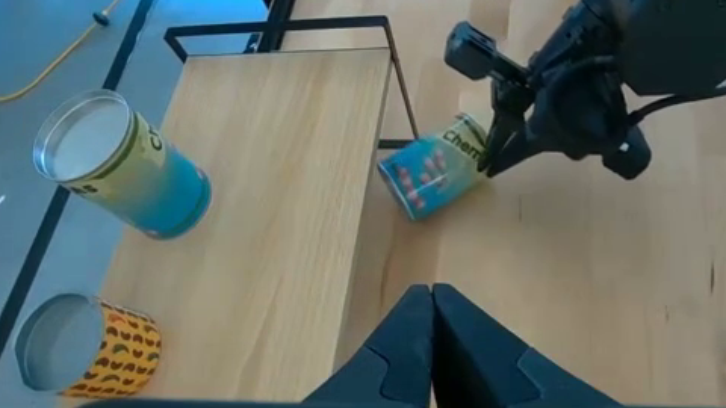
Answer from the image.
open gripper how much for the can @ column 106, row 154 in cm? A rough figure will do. Just about 6 cm.
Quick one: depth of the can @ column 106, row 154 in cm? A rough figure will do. That's 30 cm.
